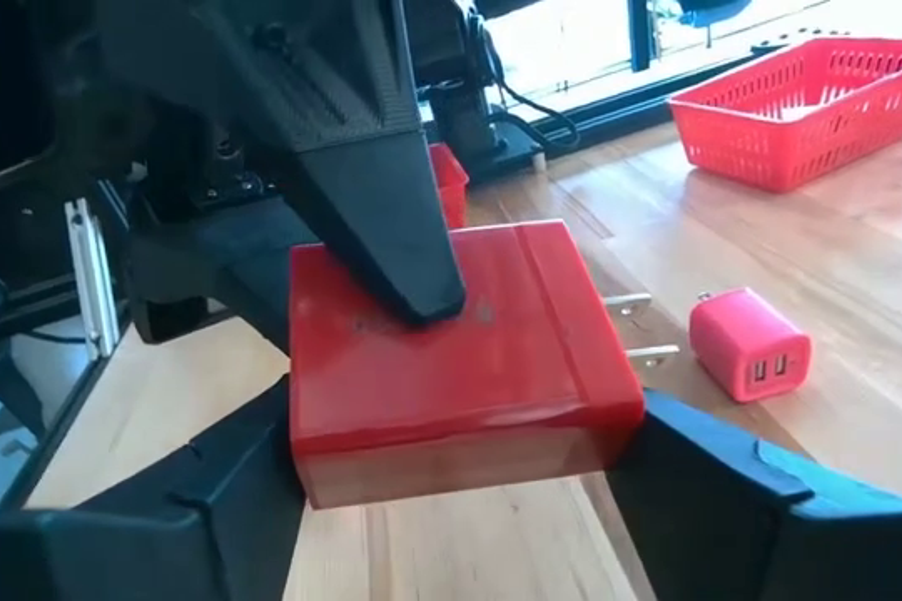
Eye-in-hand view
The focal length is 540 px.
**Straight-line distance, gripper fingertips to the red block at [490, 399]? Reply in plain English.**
Something like 2.4 centimeters.

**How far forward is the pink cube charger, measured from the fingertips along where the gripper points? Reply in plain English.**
Still 11.2 centimeters.

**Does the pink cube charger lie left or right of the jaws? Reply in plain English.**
Going by the photo, right.

